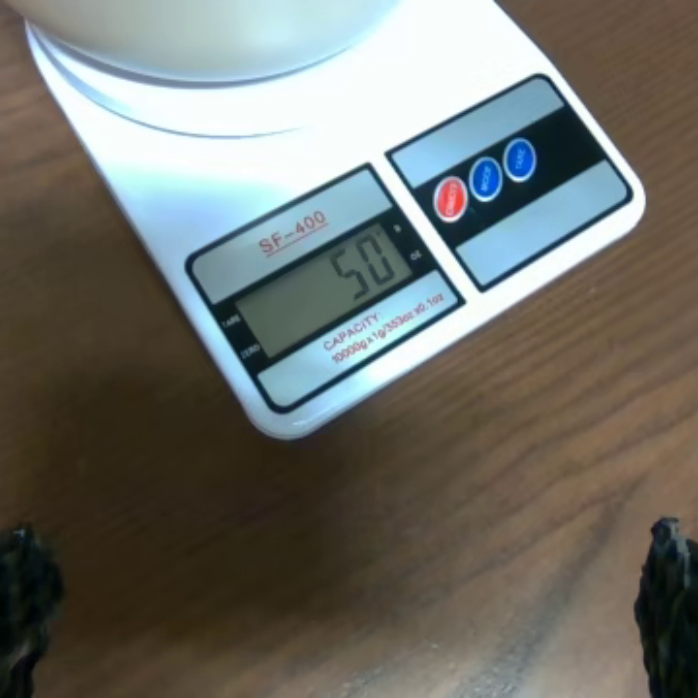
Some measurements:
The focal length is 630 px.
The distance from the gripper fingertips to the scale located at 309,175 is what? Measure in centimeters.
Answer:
13.5 centimeters
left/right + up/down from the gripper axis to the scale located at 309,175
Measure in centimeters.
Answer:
left: 1.3 centimeters, up: 3.5 centimeters
